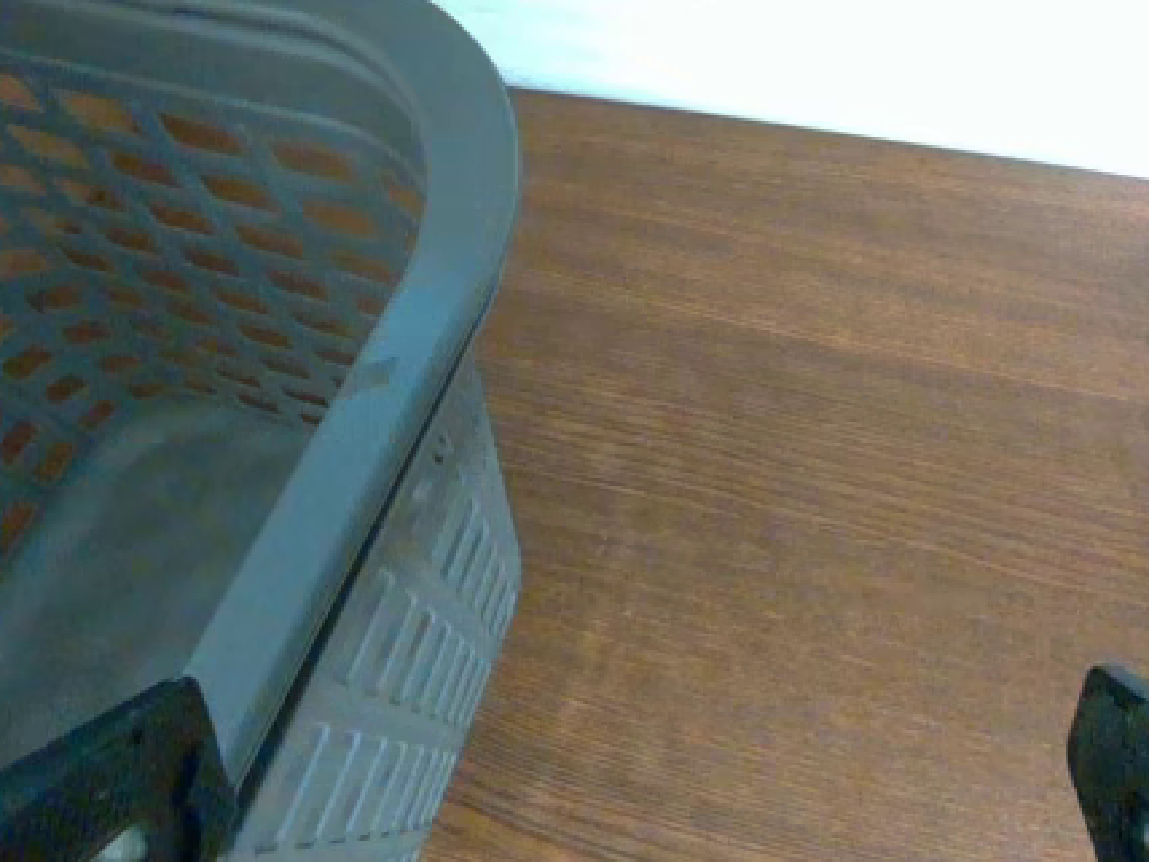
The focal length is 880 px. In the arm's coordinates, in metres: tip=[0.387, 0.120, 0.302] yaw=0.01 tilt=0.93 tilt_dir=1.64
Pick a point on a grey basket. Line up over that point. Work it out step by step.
Grey basket: pixel (154, 151)
Spot straight below the gripper: (698, 824)
Offset right in the picture ~ -0.157 m
Offset up in the picture ~ 0.177 m
Picture right, in the arm's axes = (cos(yaw), sin(yaw)) = (cos(0.01), sin(0.01)) = (1.000, 0.010)
Picture up, in the arm's axes = (-sin(yaw), cos(yaw)) = (-0.010, 1.000)
Move = offset right * picture right + offset up * picture up = -0.157 * (1.000, 0.010) + 0.177 * (-0.010, 1.000) = (-0.159, 0.175) m
New position = tip + move = (0.387, 0.120) + (-0.159, 0.175) = (0.228, 0.295) m
Distance to move = sqrt((-0.159)**2 + 0.175**2) = 0.236 m
Lined up before moving (within 0.02 m)? 0.236 >= 0.02, so no
